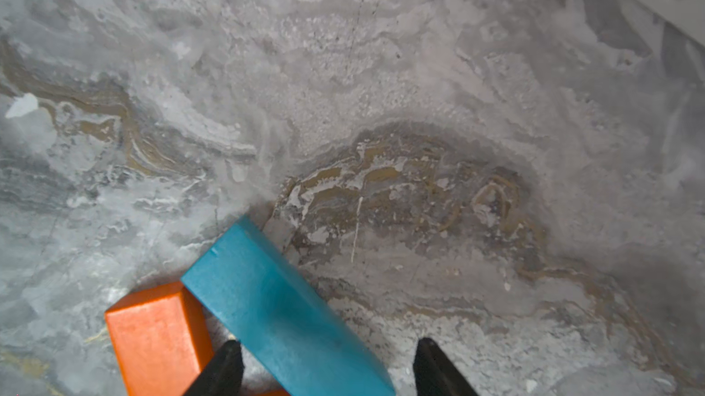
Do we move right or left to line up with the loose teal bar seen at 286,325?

left

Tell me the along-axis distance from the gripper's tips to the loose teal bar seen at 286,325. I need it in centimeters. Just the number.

1.8

